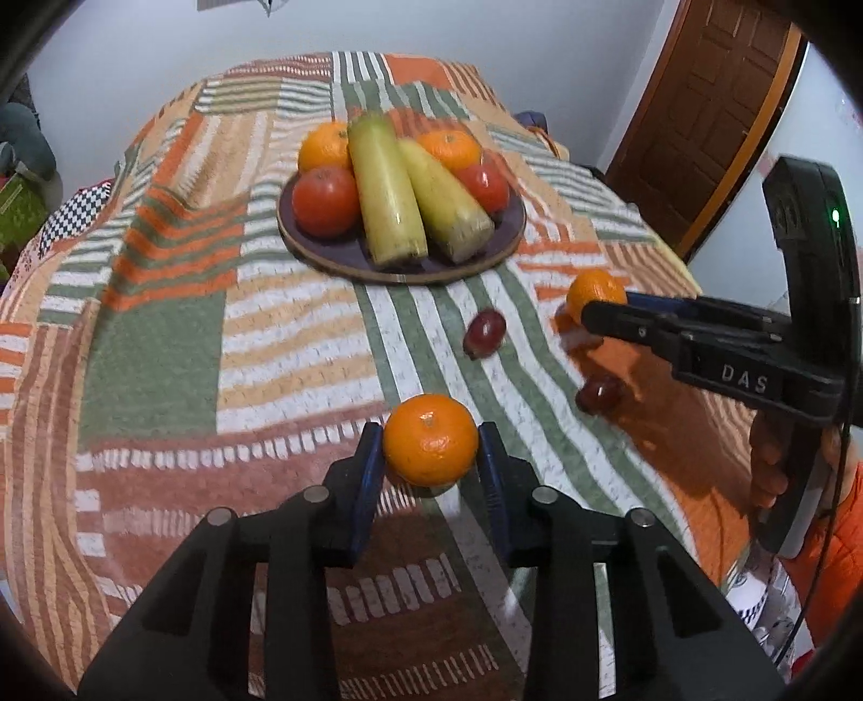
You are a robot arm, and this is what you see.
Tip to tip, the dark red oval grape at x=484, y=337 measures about 0.03 meters.
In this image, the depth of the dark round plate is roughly 0.19 meters.
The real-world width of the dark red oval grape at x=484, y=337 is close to 0.02 meters.
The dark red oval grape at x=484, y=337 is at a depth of 0.17 meters.
